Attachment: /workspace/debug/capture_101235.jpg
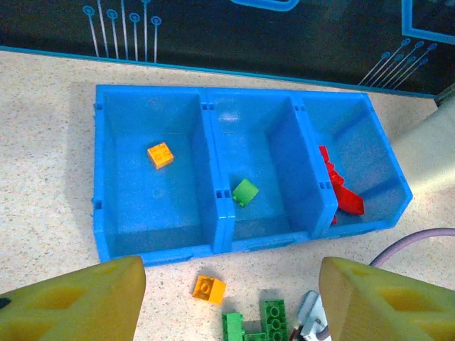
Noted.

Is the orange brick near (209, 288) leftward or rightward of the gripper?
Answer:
left
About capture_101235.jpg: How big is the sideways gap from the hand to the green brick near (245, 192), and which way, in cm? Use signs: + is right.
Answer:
+2.2
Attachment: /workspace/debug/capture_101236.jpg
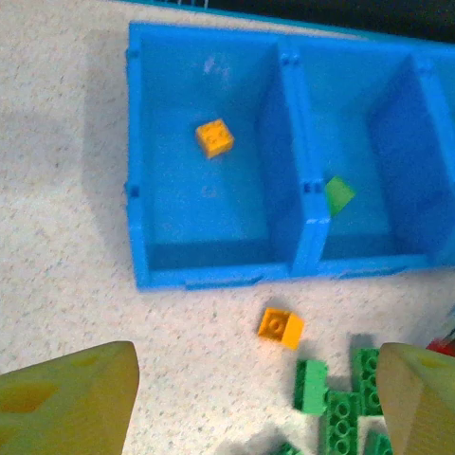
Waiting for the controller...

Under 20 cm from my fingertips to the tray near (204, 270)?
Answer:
No
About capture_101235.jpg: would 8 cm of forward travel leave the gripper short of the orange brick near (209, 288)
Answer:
Yes
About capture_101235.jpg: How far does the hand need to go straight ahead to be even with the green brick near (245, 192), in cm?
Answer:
32.0
